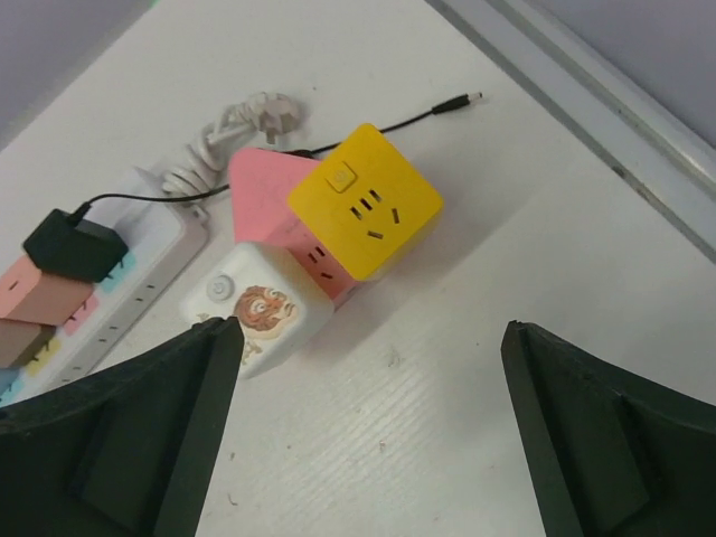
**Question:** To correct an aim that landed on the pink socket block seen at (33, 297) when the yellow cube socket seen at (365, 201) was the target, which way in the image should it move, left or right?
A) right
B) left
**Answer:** A

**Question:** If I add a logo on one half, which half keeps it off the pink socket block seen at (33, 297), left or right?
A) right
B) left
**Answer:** A

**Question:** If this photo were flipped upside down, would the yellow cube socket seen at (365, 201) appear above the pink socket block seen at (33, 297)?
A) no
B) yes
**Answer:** A

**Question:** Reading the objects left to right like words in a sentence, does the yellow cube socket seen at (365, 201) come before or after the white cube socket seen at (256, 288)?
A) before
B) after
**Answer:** B

